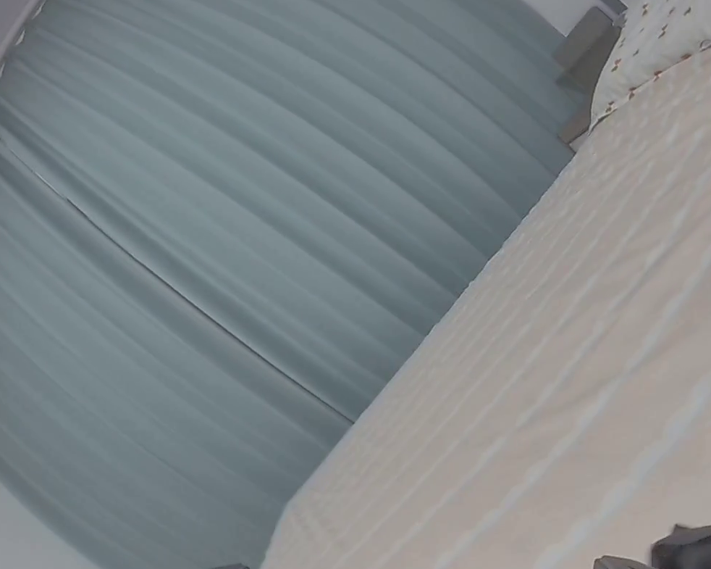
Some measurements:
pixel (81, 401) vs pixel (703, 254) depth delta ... 4.2 feet
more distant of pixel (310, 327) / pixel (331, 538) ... pixel (310, 327)
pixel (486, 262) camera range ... 4.3 feet
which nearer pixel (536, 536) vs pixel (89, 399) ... pixel (536, 536)
